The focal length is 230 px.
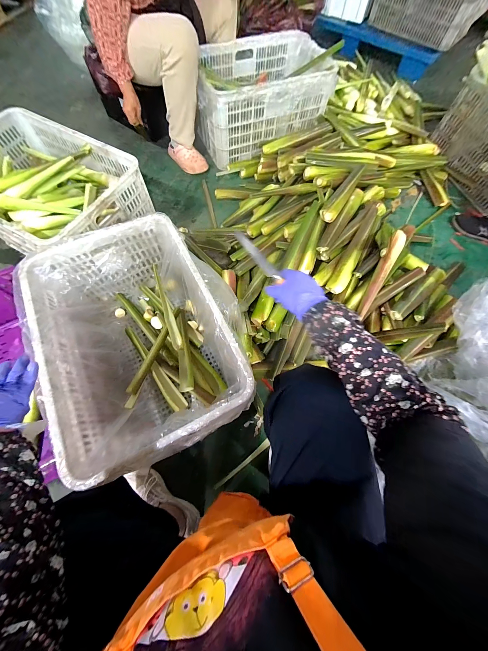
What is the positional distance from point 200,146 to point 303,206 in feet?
2.534

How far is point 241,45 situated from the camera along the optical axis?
1110 mm

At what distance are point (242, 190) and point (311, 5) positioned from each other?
1.242 m

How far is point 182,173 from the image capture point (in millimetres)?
1186

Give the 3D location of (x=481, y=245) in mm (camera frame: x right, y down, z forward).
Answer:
(1055, -356, 1029)

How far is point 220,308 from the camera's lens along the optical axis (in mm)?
571

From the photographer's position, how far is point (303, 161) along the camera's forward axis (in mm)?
973

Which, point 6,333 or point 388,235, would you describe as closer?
point 388,235

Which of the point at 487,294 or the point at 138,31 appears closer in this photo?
the point at 487,294

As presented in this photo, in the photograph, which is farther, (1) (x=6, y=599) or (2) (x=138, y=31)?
(2) (x=138, y=31)

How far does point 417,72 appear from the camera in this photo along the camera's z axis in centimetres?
157.8

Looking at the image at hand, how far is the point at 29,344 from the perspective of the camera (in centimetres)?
52.5

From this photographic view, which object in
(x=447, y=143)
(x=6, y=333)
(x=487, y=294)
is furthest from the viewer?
(x=447, y=143)

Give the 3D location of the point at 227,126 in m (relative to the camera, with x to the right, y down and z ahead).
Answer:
(-0.073, -0.885, 1.031)

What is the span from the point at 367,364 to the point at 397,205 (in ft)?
3.930

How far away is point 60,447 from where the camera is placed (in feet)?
1.490

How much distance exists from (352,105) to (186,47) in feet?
3.174

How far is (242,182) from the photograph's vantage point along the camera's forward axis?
1166 mm

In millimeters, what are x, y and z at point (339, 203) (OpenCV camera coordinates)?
(340, -433, 826)

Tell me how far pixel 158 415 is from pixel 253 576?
59.5 cm

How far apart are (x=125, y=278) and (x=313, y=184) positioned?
0.805 m

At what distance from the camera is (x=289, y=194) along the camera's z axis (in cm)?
100.3

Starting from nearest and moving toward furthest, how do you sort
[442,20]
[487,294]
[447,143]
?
1. [487,294]
2. [447,143]
3. [442,20]
